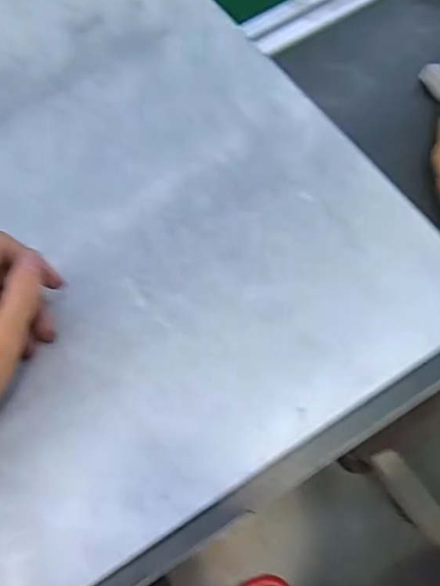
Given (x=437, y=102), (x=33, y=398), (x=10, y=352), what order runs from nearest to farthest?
(x=10, y=352)
(x=33, y=398)
(x=437, y=102)

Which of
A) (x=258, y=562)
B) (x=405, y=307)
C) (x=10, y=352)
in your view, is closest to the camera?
(x=10, y=352)

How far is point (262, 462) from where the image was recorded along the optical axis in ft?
1.068

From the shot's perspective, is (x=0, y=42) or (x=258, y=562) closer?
(x=0, y=42)

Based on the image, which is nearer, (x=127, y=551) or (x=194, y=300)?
(x=127, y=551)

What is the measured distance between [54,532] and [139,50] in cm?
36.5

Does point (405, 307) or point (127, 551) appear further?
point (405, 307)

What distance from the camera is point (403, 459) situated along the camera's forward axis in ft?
3.157

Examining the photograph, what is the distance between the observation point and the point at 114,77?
43.1 centimetres

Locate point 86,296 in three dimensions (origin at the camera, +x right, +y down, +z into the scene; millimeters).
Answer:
(-91, 2, 357)

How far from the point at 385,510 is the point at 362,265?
81.2 cm

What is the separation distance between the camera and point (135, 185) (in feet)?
1.293

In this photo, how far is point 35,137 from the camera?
0.409m

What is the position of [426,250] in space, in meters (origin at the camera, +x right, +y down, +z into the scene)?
(0.135, -0.027, 0.384)

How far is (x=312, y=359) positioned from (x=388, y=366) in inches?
1.79

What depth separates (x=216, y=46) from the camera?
448mm

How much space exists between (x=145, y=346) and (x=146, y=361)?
0.033ft

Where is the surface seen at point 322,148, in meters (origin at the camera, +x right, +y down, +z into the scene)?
(0.073, -0.106, 0.418)

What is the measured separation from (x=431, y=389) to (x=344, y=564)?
31.24 inches

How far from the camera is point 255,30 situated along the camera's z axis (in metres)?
0.501

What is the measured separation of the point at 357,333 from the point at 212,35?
270 millimetres

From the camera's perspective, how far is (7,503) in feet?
1.013

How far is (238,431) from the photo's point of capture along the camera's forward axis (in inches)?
13.09
